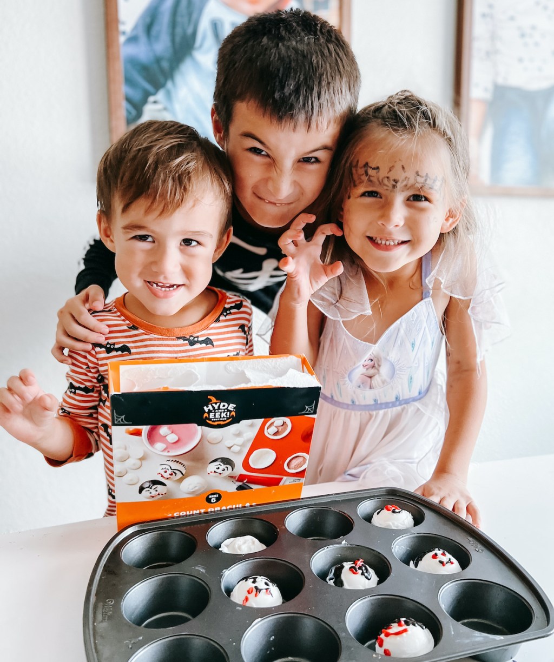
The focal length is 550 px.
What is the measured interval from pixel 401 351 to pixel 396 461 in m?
0.19

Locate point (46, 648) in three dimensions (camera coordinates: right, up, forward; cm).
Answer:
(-22, -30, 52)

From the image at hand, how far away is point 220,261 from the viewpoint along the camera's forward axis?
3.46 feet

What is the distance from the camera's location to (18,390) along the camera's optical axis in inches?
26.0

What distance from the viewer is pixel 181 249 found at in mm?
757

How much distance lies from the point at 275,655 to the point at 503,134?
59.0 inches

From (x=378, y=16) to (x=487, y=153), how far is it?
483 millimetres

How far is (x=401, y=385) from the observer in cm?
100

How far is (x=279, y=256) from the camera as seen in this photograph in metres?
1.05

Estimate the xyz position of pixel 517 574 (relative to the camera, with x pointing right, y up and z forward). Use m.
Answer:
(0.26, -0.27, 0.60)

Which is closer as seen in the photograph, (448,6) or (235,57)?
(235,57)

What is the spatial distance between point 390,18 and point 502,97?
40 centimetres

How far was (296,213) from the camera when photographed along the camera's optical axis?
34.7 inches

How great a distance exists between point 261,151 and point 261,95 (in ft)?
0.25

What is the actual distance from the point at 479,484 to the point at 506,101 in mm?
1167

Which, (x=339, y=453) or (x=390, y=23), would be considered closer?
(x=339, y=453)

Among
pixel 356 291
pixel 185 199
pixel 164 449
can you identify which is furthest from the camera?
pixel 356 291

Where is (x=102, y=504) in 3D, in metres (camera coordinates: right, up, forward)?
(-0.46, -0.46, 1.43)

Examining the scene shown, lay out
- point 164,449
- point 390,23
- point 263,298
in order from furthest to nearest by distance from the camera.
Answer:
point 390,23, point 263,298, point 164,449

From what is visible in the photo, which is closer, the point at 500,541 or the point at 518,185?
the point at 500,541

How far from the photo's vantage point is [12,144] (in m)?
1.17

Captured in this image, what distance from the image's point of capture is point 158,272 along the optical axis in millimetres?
741

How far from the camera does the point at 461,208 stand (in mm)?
875
